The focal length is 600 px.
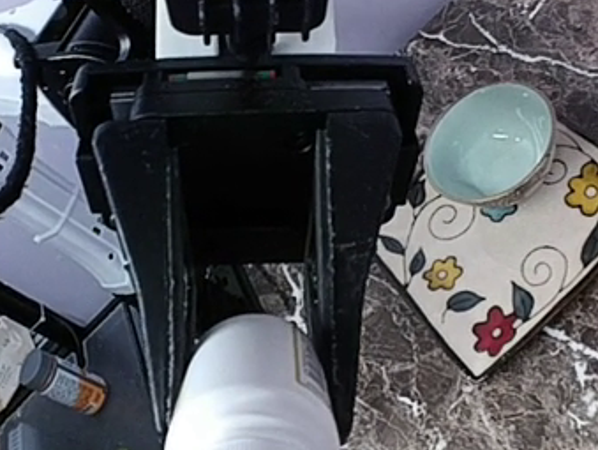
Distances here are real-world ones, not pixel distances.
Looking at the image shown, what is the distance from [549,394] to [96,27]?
0.38 m

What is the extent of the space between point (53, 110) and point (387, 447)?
358 millimetres

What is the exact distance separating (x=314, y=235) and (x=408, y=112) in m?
0.05

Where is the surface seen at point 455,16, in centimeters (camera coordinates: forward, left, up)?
(69.7, -19.5, 25.3)

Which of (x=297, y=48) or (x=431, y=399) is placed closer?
(x=297, y=48)

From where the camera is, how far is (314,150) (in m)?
0.16

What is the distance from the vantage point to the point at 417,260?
0.53 meters

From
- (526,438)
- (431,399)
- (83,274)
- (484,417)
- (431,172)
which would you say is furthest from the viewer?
(83,274)

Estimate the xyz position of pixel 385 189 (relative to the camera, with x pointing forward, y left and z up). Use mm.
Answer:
(147, -21, 9)

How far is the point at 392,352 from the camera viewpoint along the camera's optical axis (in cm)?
51.4

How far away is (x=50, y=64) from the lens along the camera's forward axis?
0.26m

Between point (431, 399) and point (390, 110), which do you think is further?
point (431, 399)

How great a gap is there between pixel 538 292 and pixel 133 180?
380 millimetres

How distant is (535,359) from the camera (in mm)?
428

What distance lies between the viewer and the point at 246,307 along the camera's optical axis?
0.65m

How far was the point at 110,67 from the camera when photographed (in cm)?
16.7

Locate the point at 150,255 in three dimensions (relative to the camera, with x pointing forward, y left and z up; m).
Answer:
(0.137, 0.034, -0.007)

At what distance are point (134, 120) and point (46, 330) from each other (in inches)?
29.80

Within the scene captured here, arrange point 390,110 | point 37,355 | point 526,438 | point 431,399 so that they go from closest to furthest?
point 390,110 < point 526,438 < point 431,399 < point 37,355

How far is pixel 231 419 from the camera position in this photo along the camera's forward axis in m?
0.10

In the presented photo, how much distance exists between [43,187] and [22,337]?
0.51 meters

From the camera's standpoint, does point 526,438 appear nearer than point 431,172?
Yes

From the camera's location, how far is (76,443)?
71.8 centimetres
